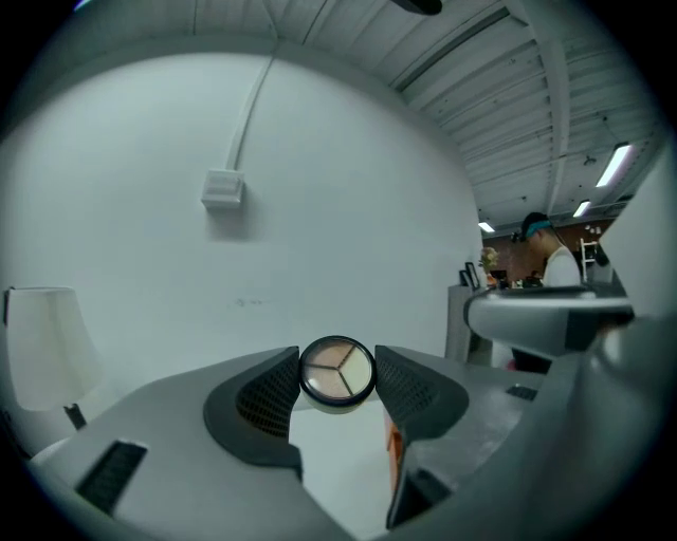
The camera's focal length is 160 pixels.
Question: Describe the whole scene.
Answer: A gripper with grey and black jaws holds a small round makeup compact with three sections in front of a plain white wall. A lampshade stands on the left and a white box is mounted on the wall. On the right, a person in a white top and a dark cap stands in the background under ceiling lights.

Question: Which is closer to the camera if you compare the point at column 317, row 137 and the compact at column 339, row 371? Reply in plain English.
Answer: The point at column 317, row 137 and the compact at column 339, row 371 differ in depth, and the closer of them is the compact at column 339, row 371.

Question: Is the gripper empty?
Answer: No, it's holding a round object.

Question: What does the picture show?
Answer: A wide-angle view of a gripper holding a small round three-section makeup compact, with a white wall, a lamp and a person in the background.

